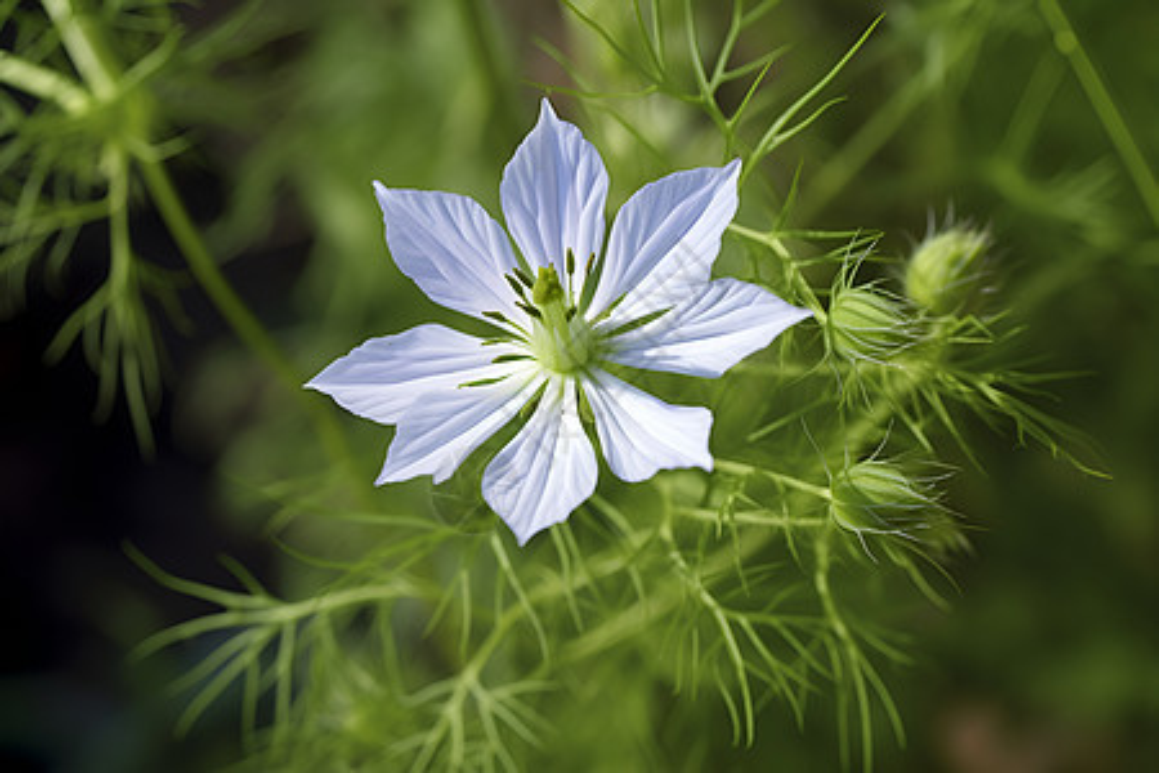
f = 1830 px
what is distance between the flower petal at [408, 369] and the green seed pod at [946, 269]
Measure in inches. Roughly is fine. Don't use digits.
Two inches.

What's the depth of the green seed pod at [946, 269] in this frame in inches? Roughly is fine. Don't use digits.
Six inches.

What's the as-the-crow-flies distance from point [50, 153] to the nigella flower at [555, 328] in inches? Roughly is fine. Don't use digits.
Three inches.

